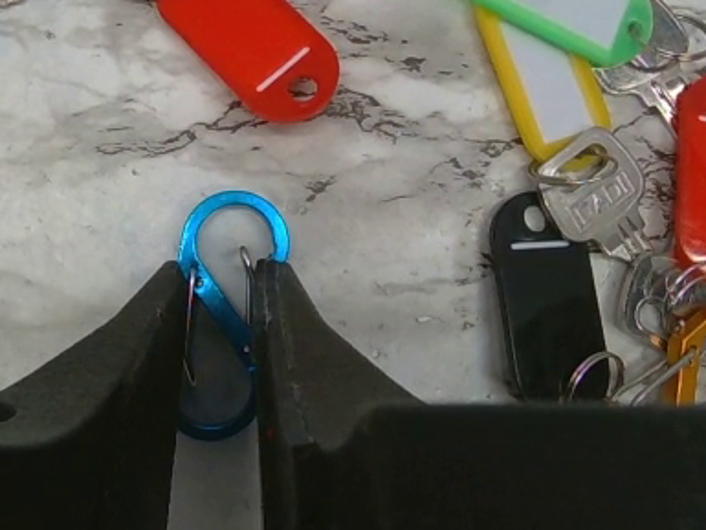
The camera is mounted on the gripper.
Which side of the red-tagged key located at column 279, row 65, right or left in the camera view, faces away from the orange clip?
left
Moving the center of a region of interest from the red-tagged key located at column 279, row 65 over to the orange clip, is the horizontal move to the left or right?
right
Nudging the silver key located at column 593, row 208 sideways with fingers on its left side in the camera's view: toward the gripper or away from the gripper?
away from the gripper
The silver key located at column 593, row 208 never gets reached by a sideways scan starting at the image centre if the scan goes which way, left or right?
left
